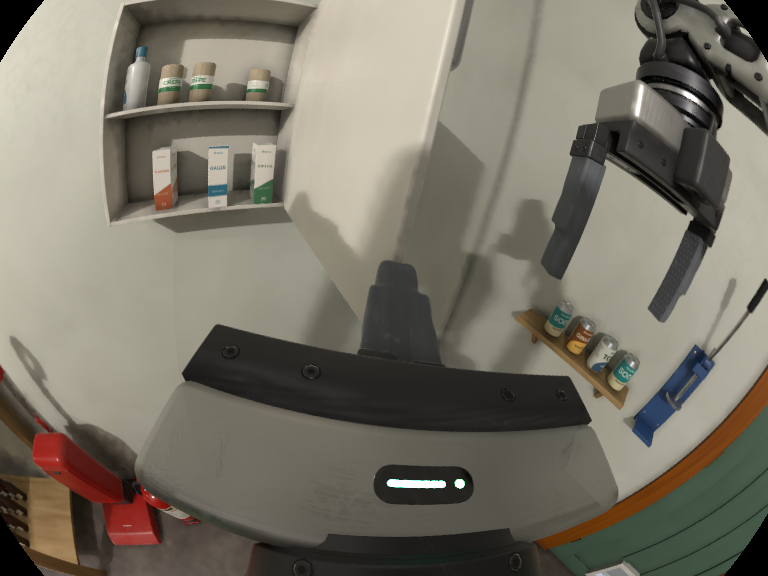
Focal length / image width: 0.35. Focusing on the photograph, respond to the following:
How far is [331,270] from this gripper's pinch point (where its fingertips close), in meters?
0.14

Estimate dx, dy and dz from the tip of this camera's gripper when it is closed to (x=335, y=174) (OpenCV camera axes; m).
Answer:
(-0.054, -0.105, 0.092)

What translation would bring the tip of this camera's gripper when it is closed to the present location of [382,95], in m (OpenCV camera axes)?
(-0.007, -0.135, 0.009)

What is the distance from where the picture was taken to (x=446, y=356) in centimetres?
137.1

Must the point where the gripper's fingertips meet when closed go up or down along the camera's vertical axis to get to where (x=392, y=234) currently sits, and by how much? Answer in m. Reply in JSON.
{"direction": "up", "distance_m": 0.029}

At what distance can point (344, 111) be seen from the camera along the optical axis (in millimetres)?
215

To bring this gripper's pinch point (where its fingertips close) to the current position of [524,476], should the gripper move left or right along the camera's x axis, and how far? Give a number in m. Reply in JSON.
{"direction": "right", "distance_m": 0.023}

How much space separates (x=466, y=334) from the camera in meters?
1.24

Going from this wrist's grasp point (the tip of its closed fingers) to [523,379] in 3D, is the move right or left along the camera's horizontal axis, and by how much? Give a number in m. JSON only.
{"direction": "right", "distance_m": 0.034}

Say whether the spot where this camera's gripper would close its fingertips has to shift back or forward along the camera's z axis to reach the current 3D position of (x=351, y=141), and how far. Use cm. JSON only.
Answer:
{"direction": "forward", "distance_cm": 5.7}

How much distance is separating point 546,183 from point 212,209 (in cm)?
100.2

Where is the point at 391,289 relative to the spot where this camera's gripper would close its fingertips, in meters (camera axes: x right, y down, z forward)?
(-0.003, 0.007, -0.033)

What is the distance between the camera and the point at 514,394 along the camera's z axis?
62mm

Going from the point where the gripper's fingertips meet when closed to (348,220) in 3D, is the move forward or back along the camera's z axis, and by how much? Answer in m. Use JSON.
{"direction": "forward", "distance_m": 0.077}

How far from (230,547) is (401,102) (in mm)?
1537

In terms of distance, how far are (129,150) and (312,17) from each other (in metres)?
0.43

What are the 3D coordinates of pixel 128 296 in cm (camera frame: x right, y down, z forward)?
(-63.8, 2.1, 45.5)

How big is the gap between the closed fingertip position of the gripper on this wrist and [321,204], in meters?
0.18

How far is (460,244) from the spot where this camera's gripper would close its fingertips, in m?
0.96

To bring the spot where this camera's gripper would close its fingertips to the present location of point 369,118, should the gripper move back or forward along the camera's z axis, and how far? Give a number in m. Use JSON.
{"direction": "forward", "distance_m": 0.028}
